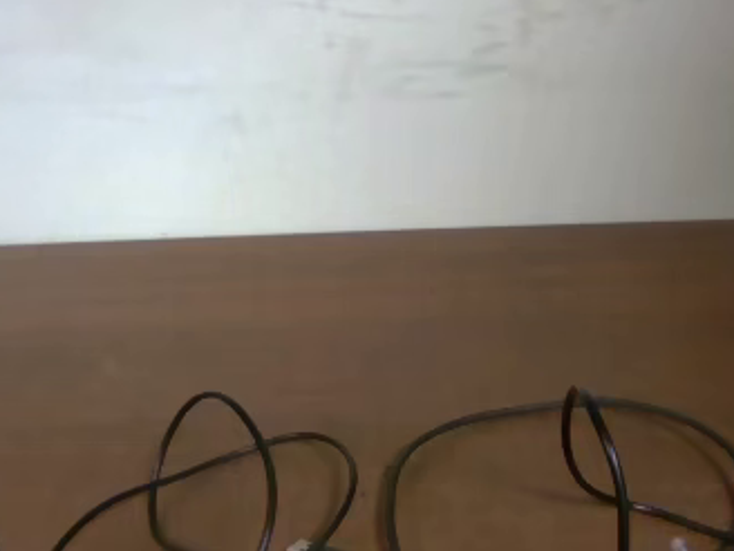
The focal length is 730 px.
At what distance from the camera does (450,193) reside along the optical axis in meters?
0.622

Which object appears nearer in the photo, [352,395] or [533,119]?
[352,395]

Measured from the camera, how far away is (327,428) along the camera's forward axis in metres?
0.390

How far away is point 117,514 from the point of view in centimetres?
33.6

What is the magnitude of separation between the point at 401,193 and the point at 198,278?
18.5cm

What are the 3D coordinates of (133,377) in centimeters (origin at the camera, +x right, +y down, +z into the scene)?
(-14.2, 6.2, 43.9)

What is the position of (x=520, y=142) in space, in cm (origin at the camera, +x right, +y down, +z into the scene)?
(12.6, -10.9, 60.5)

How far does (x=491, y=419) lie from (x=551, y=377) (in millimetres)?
57

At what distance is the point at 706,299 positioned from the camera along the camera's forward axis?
1.674ft

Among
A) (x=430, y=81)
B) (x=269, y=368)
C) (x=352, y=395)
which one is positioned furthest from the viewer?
(x=430, y=81)

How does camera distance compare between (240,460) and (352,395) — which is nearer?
(240,460)

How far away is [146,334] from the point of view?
1.583 ft

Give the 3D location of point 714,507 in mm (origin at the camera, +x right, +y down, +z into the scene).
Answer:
(162, 108, 332)

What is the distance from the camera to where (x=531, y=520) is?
32.7 centimetres

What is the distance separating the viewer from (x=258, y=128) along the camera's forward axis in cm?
59.1

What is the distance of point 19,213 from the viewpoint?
0.616 metres

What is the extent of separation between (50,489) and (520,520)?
0.751 ft

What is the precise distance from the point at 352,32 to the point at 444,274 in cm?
19.7

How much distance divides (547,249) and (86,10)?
1.310 ft

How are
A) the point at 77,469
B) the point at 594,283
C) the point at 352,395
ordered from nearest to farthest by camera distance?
the point at 77,469, the point at 352,395, the point at 594,283

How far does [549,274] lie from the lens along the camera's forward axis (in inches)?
21.73

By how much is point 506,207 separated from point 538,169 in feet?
0.134

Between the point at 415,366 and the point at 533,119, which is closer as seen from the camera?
the point at 415,366
